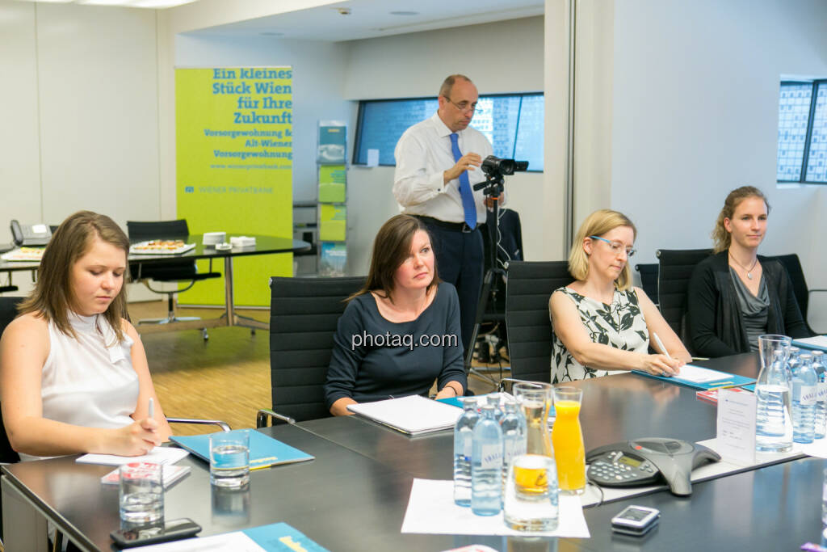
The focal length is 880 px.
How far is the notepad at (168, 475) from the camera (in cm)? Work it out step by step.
Edge pixels: (102, 477), (186, 476)
True size ≈ 17.6 cm
Size in the image = √((186 − 102)² + (477 − 476)²) = 84 px
Distance = focal length × true size / size in the image = 880 × 17.6 / 84 = 184.4 cm
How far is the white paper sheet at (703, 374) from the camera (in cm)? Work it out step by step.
Edge pixels: (682, 366), (732, 377)
True size ≈ 16.7 cm
Size in the image = √((732 − 682)² + (377 − 366)²) = 51 px
Distance = focal length × true size / size in the image = 880 × 16.7 / 51 = 288.2 cm
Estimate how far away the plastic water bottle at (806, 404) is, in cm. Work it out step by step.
Edge pixels: (804, 353), (804, 443)
True size ≈ 22.4 cm
Size in the image = 443 − 353 = 90 px
Distance = focal length × true size / size in the image = 880 × 22.4 / 90 = 219.0 cm
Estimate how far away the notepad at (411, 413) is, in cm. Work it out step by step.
Edge pixels: (348, 406), (462, 411)
True size ≈ 30.5 cm
Size in the image = √((462 − 348)² + (411 − 406)²) = 114 px
Distance = focal length × true size / size in the image = 880 × 30.5 / 114 = 235.4 cm
